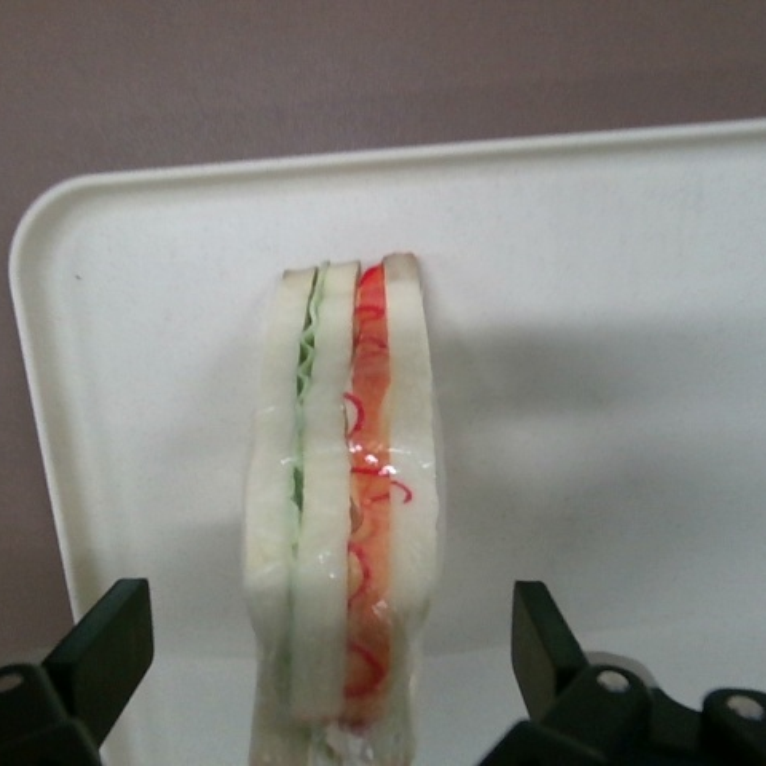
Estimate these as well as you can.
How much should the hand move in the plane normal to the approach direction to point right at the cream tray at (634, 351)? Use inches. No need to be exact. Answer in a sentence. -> To line the gripper up with the cream tray at (634, 351) in its own frame, it should move 4in right and 2in up.
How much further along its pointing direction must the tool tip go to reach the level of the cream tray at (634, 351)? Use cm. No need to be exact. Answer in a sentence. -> Ignoring sideways offset, the cream tray at (634, 351) is ahead of the fingertips along the gripper's axis by 6cm.
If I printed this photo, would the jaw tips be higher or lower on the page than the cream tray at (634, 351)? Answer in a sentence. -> The jaw tips are lower in the photo.
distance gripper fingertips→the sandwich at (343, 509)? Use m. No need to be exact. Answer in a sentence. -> Distance from the claw tips to the sandwich at (343, 509) is estimated at 0.03m.
